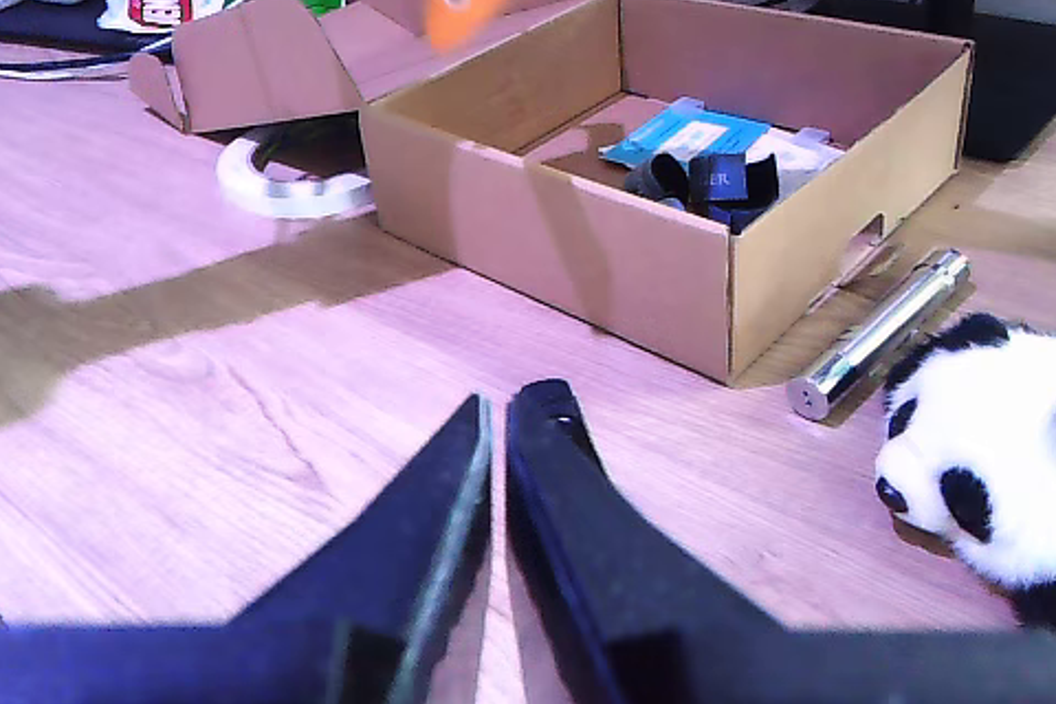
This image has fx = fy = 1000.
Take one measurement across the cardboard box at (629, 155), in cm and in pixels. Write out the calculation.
Physical span: about 40.0 cm
Endpoints: (174, 39), (897, 224)
Span in pixels = sqrt((897 - 174)^2 + (224 - 39)^2) = 746 px
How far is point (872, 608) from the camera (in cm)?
29.2
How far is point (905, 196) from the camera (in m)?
0.46
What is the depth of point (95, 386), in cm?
42.2
